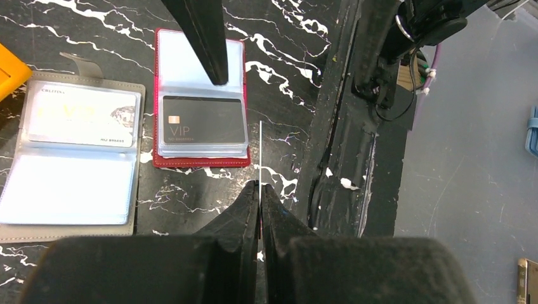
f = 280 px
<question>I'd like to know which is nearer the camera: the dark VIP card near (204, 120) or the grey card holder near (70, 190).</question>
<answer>Pretty sure it's the grey card holder.</answer>
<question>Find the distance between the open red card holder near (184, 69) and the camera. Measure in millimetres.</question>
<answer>About 297 mm from the camera.</answer>
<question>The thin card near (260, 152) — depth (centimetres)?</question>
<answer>The camera is 32.0 cm from the thin card near (260, 152).</answer>
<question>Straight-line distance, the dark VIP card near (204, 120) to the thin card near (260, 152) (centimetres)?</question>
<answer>Estimated: 7.3 cm.</answer>
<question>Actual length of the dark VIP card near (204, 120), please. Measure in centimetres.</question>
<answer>Roughly 8.5 cm at its longest.</answer>
